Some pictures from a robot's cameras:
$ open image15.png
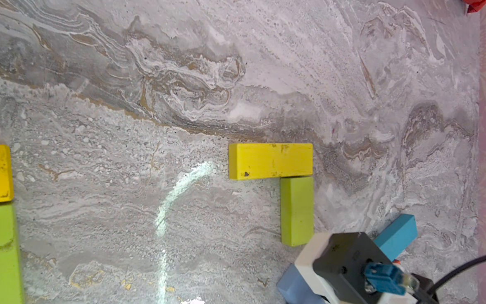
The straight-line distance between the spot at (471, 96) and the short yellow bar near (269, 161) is 0.463 m.
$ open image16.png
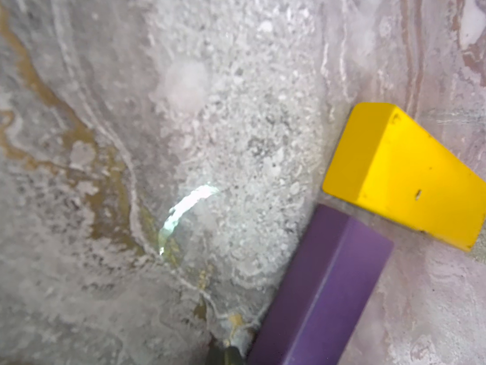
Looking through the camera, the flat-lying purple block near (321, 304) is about 0.094 m away.
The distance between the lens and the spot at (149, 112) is 0.069 m.
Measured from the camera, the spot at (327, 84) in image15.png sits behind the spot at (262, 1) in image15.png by 0.051 m.
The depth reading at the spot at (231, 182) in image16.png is 0.085 m.
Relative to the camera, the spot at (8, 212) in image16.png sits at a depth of 0.058 m.
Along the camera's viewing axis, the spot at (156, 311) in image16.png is 0.081 m out.
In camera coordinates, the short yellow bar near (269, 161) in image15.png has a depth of 0.252 m.
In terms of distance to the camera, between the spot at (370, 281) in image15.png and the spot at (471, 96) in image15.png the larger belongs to the spot at (471, 96) in image15.png.
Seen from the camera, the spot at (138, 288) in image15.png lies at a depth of 0.192 m.
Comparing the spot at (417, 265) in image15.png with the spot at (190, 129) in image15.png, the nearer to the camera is the spot at (190, 129) in image15.png.
